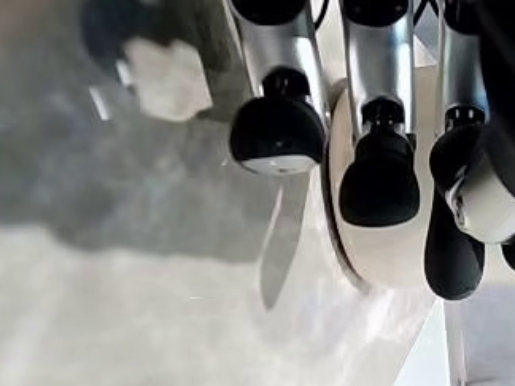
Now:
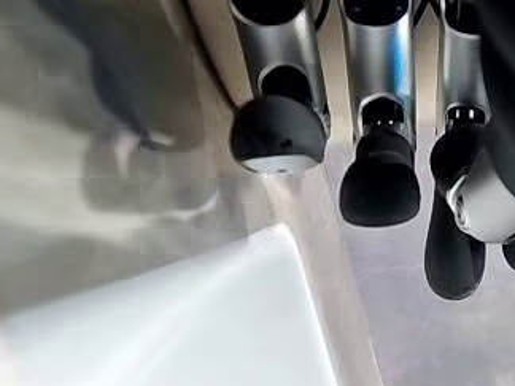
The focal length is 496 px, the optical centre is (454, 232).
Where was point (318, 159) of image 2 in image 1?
on the gripper
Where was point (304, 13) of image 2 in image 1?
on the gripper
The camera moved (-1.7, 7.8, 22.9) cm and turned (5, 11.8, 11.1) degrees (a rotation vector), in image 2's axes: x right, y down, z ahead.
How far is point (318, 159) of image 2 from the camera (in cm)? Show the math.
In image 1: it moves with the camera, so can't triangulate
Depth by eye ≈ 13.0 cm
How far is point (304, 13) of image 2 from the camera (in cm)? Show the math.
In image 1: it moves with the camera, so can't triangulate
Depth by eye ≈ 11.5 cm
